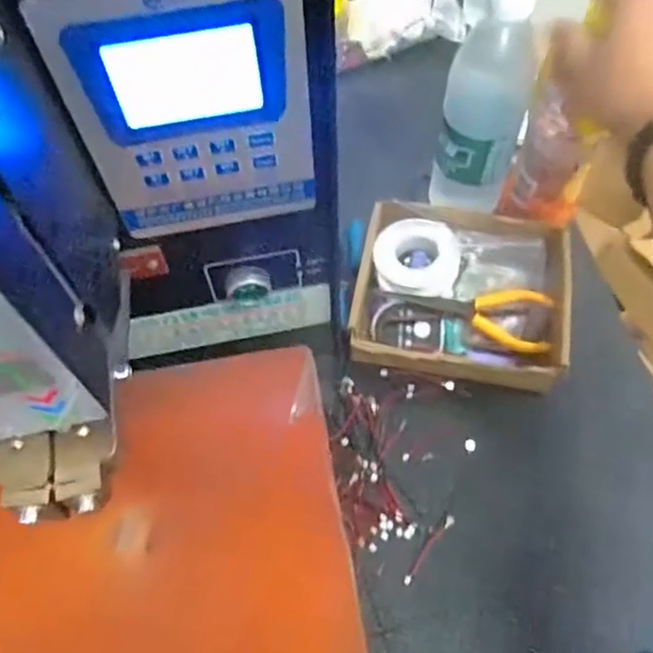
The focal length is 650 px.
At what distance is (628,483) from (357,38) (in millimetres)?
560

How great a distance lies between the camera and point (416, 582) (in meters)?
0.468

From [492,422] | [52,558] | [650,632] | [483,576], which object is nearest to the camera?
[52,558]

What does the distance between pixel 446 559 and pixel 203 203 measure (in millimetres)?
305

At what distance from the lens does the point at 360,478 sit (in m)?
0.495

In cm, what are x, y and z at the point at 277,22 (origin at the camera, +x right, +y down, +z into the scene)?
(-2.0, -12.6, 27.2)

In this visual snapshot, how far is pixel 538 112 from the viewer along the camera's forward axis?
1.586 ft

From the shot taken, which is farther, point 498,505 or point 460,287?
point 460,287

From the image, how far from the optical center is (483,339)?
1.723ft

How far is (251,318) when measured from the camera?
0.483m

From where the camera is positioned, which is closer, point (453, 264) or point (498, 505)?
point (498, 505)

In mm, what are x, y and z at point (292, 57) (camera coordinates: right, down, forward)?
(-15, -119, 289)

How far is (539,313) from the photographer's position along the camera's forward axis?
546 millimetres

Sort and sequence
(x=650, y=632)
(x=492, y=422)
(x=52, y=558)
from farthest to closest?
(x=492, y=422) → (x=650, y=632) → (x=52, y=558)

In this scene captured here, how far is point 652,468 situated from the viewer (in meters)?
0.469

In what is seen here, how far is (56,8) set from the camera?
251 mm

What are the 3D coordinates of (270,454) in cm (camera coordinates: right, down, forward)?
(-3.7, 8.3, 42.8)

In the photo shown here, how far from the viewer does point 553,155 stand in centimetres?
50.6

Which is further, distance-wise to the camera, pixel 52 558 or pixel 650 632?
pixel 650 632

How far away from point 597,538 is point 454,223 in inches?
10.62

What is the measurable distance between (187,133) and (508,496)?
1.144ft

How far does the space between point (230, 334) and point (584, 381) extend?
28.0 cm

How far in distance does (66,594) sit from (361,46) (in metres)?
0.639
